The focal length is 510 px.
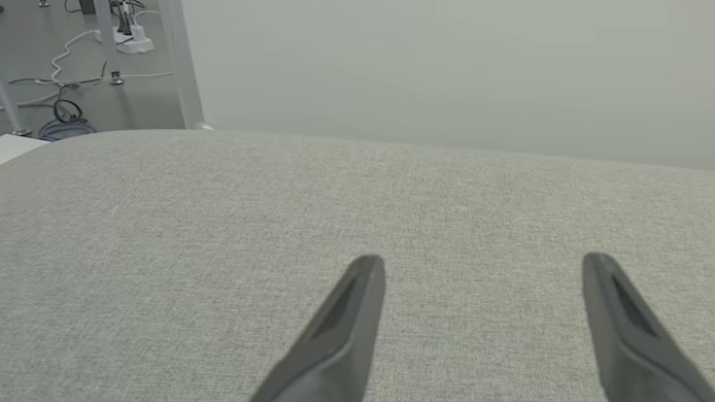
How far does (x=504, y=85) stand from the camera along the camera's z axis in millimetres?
638

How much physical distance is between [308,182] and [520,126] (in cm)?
39.0

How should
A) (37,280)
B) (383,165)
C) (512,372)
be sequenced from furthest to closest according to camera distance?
(383,165) → (37,280) → (512,372)

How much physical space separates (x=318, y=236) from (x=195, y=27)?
48.3cm

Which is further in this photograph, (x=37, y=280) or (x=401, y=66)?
(x=401, y=66)

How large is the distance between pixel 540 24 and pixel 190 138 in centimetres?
41.2

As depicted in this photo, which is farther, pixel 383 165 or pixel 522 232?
pixel 383 165

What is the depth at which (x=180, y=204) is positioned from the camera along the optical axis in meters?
0.363

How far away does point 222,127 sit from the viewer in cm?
77.3

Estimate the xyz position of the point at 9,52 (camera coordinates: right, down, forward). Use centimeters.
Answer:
(-113.4, -49.0, 191.4)

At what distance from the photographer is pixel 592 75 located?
60.4 centimetres

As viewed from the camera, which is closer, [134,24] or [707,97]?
[707,97]

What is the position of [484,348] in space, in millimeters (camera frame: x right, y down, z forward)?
(62, 72, 236)

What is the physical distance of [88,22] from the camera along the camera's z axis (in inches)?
87.76

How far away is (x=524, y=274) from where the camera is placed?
279 mm

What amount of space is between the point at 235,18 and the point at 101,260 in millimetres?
450

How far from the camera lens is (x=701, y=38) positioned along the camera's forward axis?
1.798ft

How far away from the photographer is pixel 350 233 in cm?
32.1

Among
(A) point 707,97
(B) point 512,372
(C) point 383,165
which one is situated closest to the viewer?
(B) point 512,372

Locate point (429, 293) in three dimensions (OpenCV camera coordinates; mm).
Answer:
(39, 50, 271)

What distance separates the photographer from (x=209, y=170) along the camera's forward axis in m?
0.408

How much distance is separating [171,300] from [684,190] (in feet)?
1.242

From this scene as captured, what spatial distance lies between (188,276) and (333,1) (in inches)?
17.70
